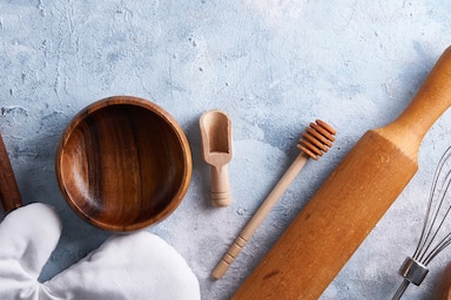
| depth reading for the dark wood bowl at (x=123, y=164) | 921 millimetres |
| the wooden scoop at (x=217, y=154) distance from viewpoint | 913 millimetres |
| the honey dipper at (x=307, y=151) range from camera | 919 millimetres |
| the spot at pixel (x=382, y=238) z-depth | 937 millimetres |
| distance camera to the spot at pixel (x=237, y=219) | 933 millimetres |
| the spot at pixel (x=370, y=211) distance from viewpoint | 905 millimetres |
